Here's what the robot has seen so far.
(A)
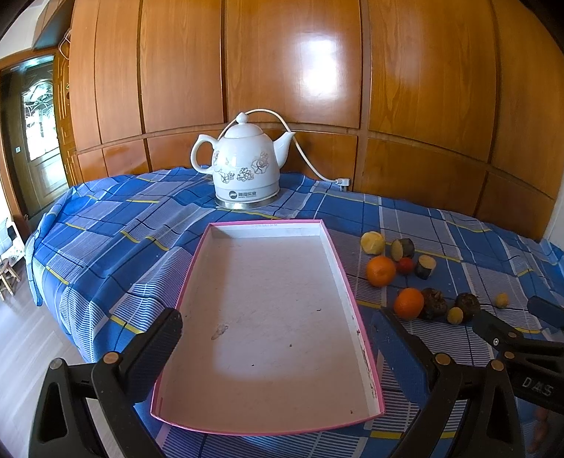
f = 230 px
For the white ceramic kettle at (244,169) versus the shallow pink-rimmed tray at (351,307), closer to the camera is the shallow pink-rimmed tray.
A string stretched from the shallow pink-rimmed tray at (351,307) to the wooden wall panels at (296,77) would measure 21 inches.
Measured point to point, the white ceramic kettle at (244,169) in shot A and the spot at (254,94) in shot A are 11 inches apart.
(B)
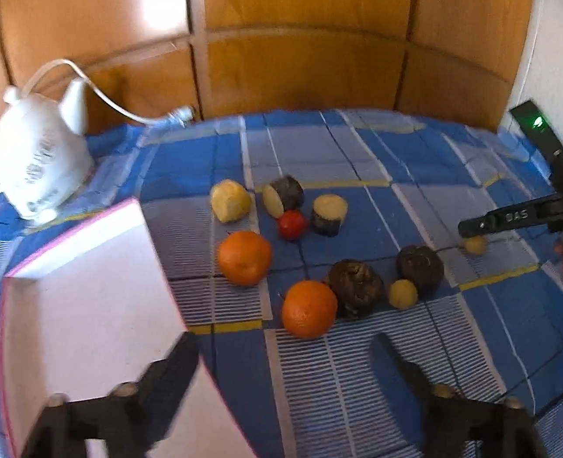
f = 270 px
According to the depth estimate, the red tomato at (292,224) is 9 inches from the camera.
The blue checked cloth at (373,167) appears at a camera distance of 13 inches.
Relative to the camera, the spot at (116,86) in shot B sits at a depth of 14 inches.
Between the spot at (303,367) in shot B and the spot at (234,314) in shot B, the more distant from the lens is the spot at (234,314) in shot B.
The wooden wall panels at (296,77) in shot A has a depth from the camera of 19 inches.
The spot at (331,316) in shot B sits 7 inches from the camera.
